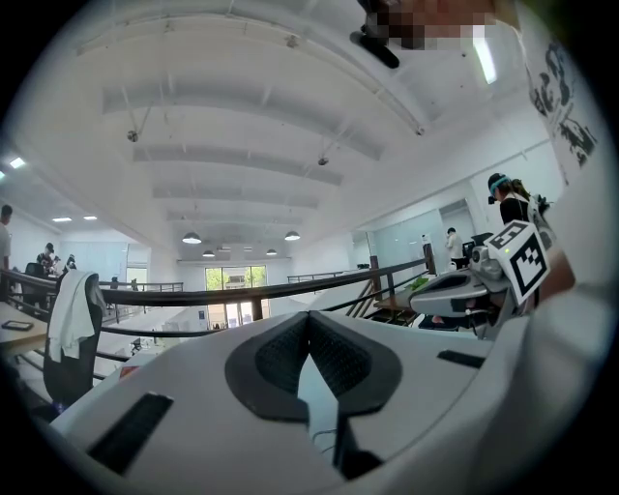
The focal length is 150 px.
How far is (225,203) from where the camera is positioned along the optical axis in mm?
4420

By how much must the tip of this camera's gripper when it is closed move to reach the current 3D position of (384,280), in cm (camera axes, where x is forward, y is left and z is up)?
(367.1, -214.9, -101.6)

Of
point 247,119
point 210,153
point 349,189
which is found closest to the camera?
point 247,119

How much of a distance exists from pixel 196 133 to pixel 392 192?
15.411ft

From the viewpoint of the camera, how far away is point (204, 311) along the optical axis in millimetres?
4898

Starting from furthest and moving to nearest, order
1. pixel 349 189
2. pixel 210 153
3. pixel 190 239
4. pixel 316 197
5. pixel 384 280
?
pixel 316 197
pixel 349 189
pixel 384 280
pixel 190 239
pixel 210 153

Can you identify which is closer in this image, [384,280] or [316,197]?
[384,280]

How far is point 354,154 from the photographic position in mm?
3432

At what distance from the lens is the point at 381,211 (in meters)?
3.696

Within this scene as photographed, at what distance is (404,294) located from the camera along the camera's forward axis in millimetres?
1277

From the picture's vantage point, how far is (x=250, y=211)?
17.029 feet

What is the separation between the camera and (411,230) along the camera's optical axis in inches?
173.24

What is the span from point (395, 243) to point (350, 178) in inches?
109.59

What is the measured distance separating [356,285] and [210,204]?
5.101 metres

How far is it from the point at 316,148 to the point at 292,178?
123.9 centimetres

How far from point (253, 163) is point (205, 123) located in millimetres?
1473

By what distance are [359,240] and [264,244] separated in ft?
13.521

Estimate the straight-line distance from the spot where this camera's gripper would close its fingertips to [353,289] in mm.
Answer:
3690

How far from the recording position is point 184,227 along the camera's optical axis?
461.1 cm

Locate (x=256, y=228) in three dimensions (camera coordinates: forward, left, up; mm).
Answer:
(6197, 2263, 641)

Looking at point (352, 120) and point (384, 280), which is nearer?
point (352, 120)

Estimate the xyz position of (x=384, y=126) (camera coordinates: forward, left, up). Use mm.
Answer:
(2465, -1671, 2572)

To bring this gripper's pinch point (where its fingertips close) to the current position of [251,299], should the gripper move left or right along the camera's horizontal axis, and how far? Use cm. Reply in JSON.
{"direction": "left", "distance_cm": 34.1}

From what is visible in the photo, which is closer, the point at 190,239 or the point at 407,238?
the point at 190,239

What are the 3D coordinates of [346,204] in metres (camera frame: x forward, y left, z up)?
(4.622, -1.267, 1.277)

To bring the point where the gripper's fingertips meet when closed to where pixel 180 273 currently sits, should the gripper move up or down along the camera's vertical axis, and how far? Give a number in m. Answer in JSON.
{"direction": "down", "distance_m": 1.171}

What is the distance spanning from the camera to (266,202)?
475.6 cm
